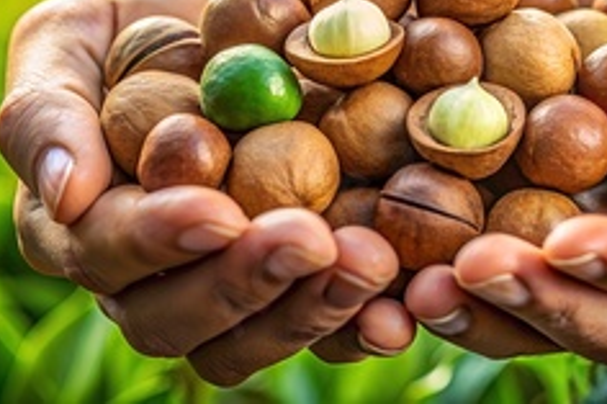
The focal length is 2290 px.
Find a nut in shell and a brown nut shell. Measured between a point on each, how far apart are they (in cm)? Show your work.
Nut in shell: pixel (466, 158), depth: about 51.1 cm
Brown nut shell: pixel (343, 63), depth: about 52.3 cm
Difference in the image plane: about 3.5 cm
Depth difference = 52.3 - 51.1 = 1.2 cm
Distance = sqrt(difference in the image plane^2 + depth difference^2) = sqrt(3.5^2 + 1.2^2) = 3.7 cm
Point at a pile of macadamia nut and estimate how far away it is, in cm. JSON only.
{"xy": [433, 91], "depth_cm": 53.3}
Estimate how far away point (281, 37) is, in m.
0.54
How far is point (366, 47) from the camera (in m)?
0.53
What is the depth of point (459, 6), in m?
0.54
